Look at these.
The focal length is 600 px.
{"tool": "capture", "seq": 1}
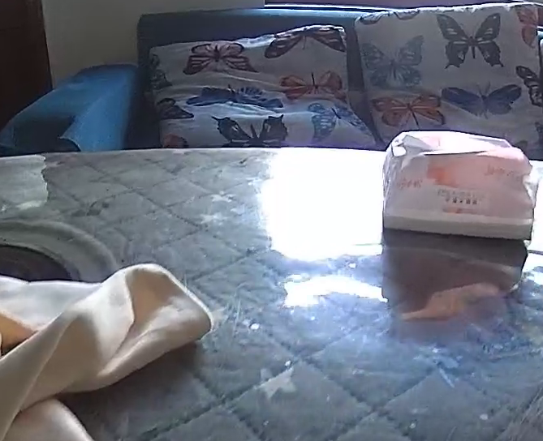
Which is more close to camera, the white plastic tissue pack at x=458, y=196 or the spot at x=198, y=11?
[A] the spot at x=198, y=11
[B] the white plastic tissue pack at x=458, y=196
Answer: B
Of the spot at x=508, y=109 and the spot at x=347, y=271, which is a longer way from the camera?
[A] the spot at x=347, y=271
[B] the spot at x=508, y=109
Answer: B
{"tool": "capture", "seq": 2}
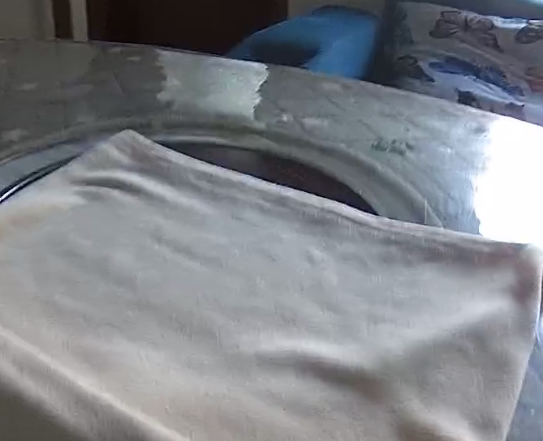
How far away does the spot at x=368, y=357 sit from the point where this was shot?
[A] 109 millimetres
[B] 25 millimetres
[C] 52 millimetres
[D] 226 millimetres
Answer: D
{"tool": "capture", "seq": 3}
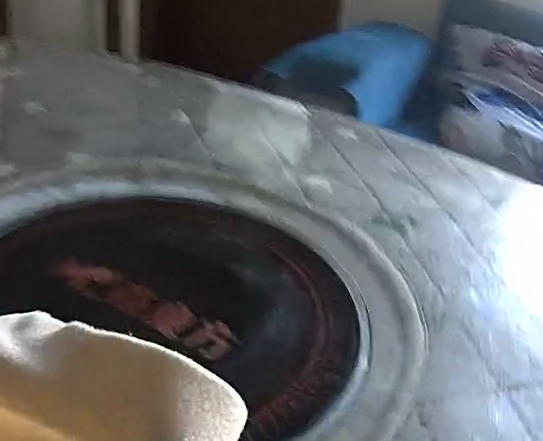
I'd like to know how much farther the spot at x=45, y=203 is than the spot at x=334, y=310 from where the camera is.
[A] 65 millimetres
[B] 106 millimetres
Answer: A
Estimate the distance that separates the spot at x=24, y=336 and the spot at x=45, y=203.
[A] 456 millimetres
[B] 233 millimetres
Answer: B
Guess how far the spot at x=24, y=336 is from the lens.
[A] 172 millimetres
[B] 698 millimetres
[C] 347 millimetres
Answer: A
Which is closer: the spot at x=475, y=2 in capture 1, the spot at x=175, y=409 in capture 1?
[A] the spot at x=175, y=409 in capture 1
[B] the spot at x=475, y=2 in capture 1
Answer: A
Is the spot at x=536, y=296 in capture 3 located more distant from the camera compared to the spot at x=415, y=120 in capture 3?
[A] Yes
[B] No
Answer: B
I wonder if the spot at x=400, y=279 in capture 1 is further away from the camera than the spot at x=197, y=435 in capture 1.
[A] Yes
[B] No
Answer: A
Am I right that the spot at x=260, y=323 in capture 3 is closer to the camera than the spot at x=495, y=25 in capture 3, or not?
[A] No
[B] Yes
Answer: B
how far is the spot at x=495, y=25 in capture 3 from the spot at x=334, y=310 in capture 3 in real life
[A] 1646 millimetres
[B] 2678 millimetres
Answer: A
